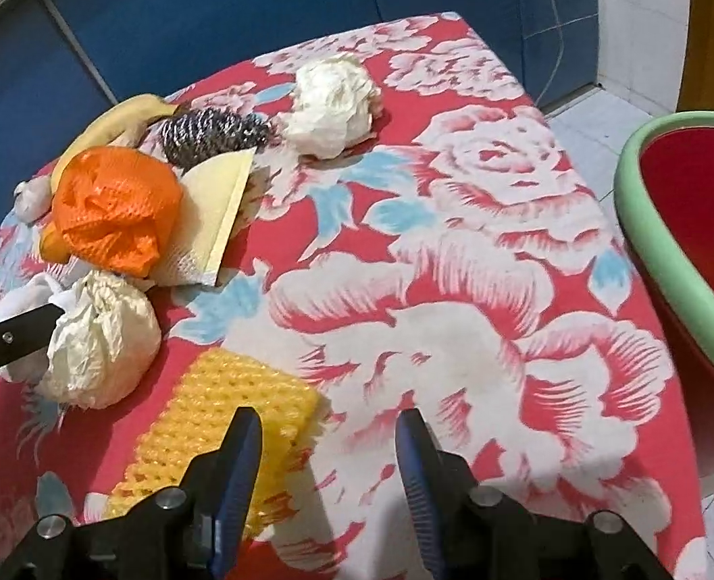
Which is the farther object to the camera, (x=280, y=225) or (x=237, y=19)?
(x=237, y=19)

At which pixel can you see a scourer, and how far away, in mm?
(213,136), 236 mm

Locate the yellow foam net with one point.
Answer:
(220, 427)

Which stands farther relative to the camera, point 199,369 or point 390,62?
point 390,62

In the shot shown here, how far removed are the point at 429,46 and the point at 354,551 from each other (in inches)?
13.59

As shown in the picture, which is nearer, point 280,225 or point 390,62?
point 280,225

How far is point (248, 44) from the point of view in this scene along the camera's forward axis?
0.56 metres

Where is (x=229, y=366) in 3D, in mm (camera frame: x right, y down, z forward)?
(-47, 28, 147)

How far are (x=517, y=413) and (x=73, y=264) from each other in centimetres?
24.9

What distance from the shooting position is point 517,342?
0.14m

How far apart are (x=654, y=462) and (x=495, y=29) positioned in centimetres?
94.7

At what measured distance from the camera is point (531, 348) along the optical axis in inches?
5.39

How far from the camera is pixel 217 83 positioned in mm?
368

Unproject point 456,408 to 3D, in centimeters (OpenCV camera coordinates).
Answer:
(3.4, 3.9, 13.2)

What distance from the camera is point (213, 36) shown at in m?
0.52

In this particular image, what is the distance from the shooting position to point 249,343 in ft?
0.55

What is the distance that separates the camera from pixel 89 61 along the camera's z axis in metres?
0.44

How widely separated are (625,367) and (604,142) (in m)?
1.09

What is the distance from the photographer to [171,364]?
173 millimetres
